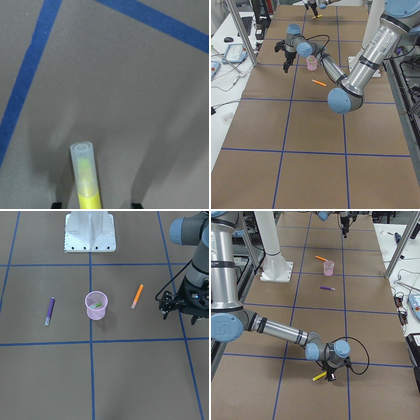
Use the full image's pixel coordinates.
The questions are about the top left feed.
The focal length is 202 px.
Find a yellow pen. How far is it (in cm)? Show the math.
Position in the image: (86, 178)
Opposite edges: (74, 177), (96, 174)
Size in pixels = √((96 - 74)² + (177 - 174)²) = 22 px
True size ≈ 1.6 cm
Depth = focal length · true size / size in pixels = 202 · 1.6 / 22 = 14.7 cm
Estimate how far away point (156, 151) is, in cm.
15.0
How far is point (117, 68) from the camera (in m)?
0.135
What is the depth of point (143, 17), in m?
0.128
